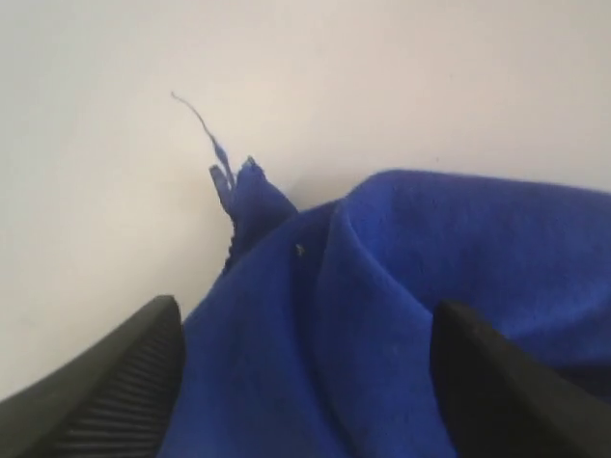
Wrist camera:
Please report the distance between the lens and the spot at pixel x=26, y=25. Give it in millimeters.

254 mm

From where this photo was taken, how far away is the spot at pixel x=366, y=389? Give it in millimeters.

153 mm

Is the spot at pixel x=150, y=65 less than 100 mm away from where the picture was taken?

no

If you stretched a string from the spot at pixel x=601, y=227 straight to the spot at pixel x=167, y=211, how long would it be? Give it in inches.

7.1 in

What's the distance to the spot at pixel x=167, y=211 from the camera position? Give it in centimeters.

22.6 cm

